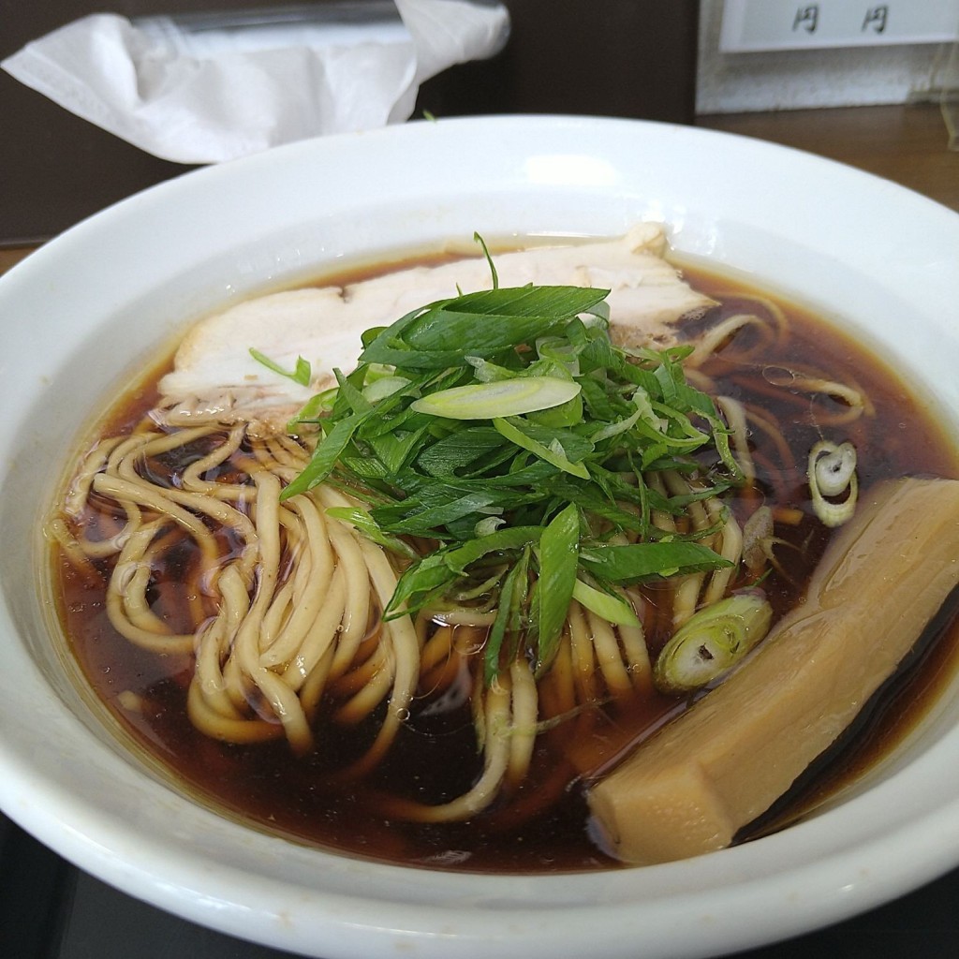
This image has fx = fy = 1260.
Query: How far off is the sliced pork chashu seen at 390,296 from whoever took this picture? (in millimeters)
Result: 294
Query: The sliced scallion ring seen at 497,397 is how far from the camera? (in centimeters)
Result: 21
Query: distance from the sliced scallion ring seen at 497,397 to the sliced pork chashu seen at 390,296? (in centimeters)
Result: 9
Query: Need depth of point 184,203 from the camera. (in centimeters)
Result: 29
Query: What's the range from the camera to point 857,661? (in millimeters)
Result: 204
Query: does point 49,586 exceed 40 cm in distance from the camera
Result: no
